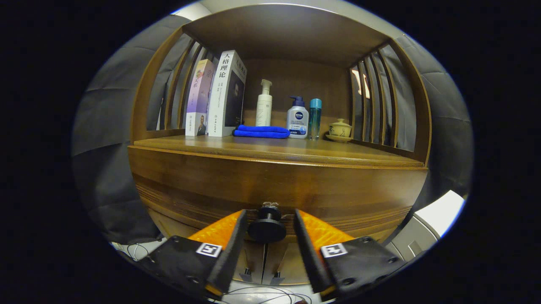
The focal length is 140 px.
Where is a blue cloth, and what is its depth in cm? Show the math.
Pixel: (262, 131)
Endpoints: (234, 130), (289, 133)
Apparent span = √((289 − 234)² + (133 − 130)²) = 55 px
Physical span ≈ 13.4 cm
Distance from the camera = focal length × physical span / apparent span = 140 × 13.4 / 55 = 34.1 cm
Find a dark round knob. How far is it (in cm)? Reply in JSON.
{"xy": [266, 228], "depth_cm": 11.6}
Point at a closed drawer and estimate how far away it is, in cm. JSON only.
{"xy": [270, 190], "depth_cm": 14.7}
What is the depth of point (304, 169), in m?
0.141
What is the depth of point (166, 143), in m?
0.163
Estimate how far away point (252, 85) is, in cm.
44.9
